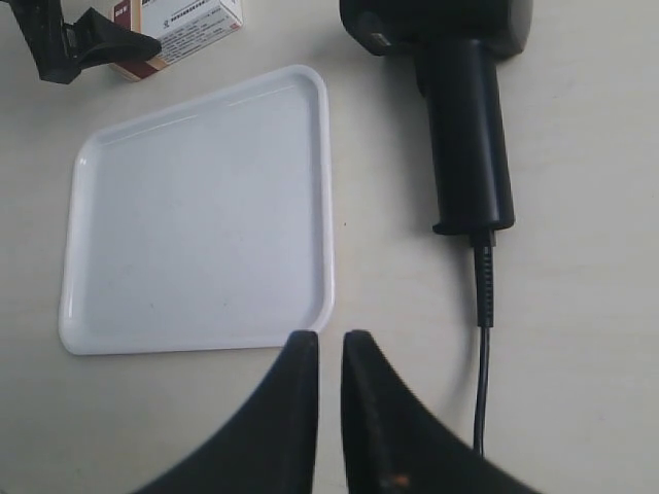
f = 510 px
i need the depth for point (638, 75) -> around 261 mm
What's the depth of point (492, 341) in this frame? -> around 267 mm
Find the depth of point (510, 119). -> around 288 mm
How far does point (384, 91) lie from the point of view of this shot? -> around 332 mm
